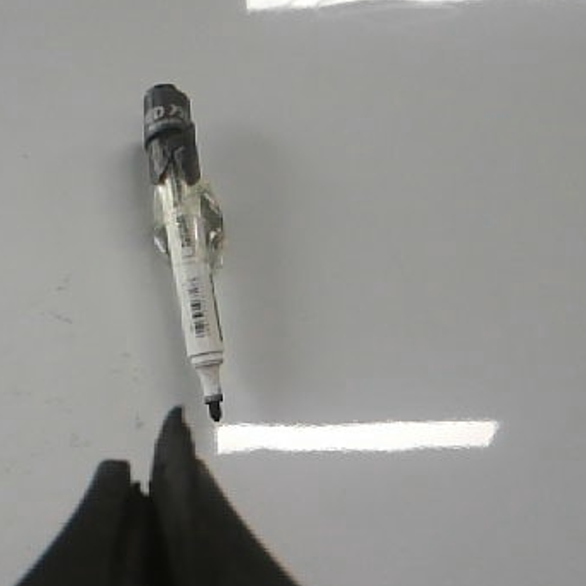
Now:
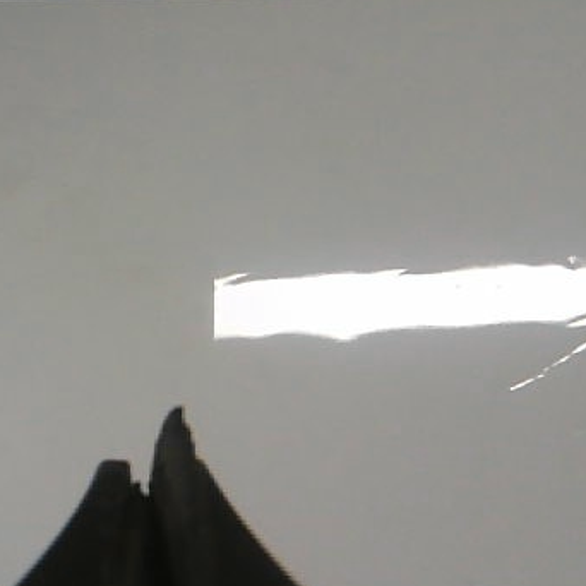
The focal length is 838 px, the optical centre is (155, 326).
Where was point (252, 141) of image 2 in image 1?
out of view
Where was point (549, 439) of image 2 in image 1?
out of view
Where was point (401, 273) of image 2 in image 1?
out of view
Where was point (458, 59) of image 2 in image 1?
out of view
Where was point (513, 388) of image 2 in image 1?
out of view
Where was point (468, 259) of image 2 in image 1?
out of view
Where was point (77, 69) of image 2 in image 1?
out of view
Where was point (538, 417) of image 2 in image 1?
out of view
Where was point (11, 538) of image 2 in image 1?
[12, 3]
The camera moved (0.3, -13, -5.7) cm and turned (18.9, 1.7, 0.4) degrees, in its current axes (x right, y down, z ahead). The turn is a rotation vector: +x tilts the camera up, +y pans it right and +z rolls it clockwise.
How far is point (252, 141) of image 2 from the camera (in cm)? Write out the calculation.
Same point in image 1: out of view, so can't triangulate
Depth ≈ 58.2 cm
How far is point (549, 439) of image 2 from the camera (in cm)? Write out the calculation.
Same point in image 1: out of view, so can't triangulate
Depth ≈ 48.7 cm
